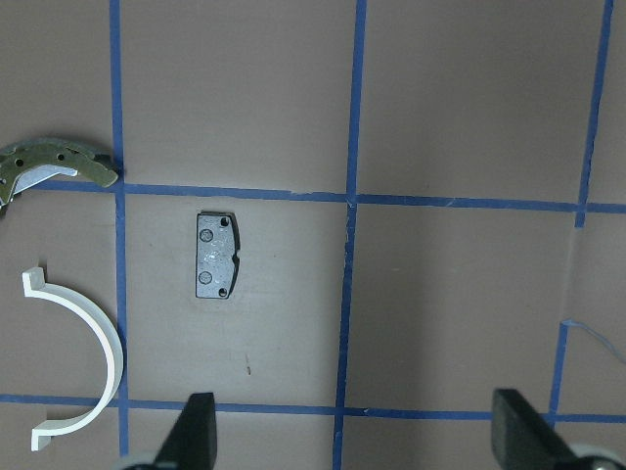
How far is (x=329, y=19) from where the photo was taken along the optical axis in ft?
1.46

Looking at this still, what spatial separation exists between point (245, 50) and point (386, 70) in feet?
0.46

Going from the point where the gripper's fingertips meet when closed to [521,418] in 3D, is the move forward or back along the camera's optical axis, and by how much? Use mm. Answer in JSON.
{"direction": "back", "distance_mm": 36}

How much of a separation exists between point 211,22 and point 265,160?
0.14 meters

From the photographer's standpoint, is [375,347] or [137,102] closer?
[137,102]

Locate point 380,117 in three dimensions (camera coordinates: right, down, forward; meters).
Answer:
(0.065, -0.121, 0.461)

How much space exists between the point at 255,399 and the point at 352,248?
0.661ft

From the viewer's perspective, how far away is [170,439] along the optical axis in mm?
116

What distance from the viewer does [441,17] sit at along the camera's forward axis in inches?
17.56

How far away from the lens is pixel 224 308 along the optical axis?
49.1 centimetres

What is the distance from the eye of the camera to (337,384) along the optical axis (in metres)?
0.51

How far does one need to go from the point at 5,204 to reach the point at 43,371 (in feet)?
0.62

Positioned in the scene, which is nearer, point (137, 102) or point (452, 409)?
point (137, 102)

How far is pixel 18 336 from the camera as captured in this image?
0.49 meters

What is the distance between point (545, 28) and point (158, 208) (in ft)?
1.41

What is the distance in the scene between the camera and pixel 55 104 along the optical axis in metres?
0.46

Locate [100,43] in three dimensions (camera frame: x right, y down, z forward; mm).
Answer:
(-212, -191, 446)

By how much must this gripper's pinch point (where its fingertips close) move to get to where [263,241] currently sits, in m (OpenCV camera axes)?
(-0.067, -0.053, 0.320)

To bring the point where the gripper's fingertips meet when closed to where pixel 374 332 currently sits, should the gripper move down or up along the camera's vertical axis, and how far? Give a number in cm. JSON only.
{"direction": "down", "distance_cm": 4.7}

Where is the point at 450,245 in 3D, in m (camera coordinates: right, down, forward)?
(0.143, 0.009, 0.483)

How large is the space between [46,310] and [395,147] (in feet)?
1.35

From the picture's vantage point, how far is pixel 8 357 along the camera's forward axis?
1.630 ft

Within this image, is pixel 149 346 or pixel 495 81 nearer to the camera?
pixel 495 81

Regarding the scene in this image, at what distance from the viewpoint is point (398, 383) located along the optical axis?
0.51m

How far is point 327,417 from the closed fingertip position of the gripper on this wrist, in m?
0.38
